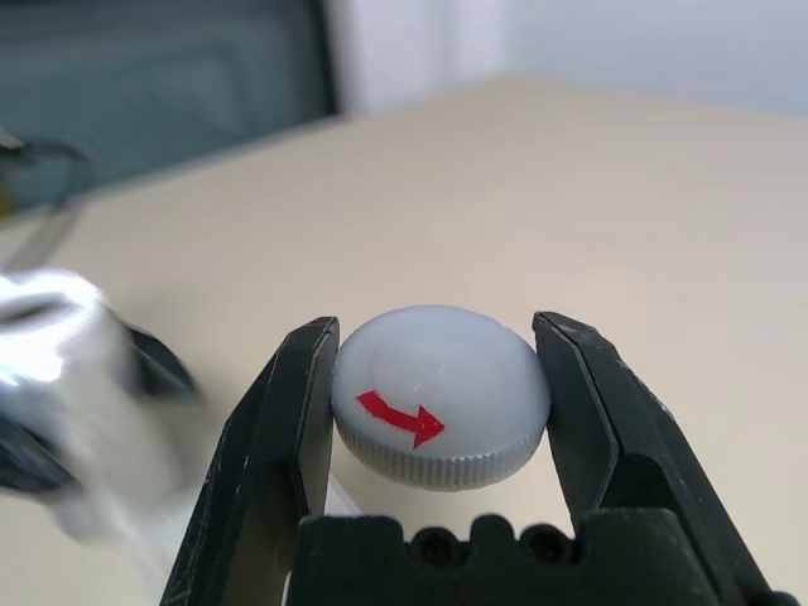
> 3 centimetres wide hole, the grey cap pass or not
(Y/N)
N
> How far away does the grey cap sit from the point where this was shot?
about 11.0 centimetres
